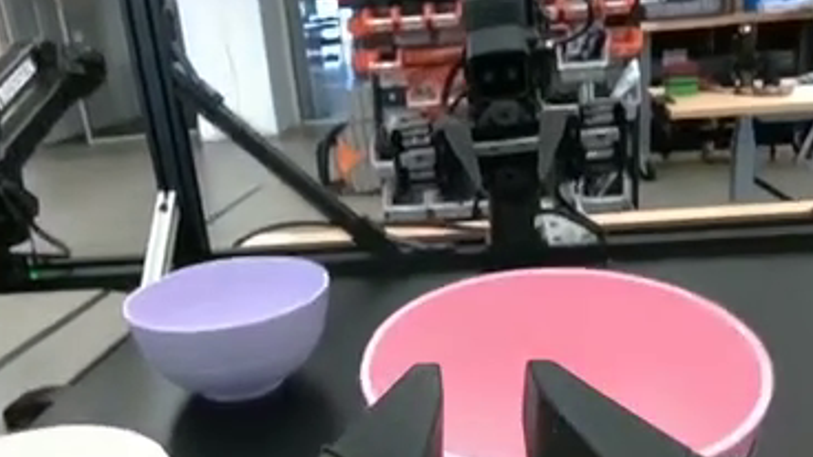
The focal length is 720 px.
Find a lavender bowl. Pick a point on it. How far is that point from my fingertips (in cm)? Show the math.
Where the fingertips would meet: at (479, 393), depth ≈ 10.9 cm
Lavender bowl: at (248, 345), depth ≈ 46.8 cm
Forward = object depth - fingertip depth = 46.8 - 10.9 = 35.9 cm
Right of the fingertips ≈ -11.6 cm
Down from the fingertips ≈ 3.0 cm
Straight-line distance = √(forward² + right² + down²) = √(35.9² + (-11.6)² + 3.0²) = 37.8 cm
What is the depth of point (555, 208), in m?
0.74
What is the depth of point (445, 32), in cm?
237.7
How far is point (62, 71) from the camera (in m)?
0.89
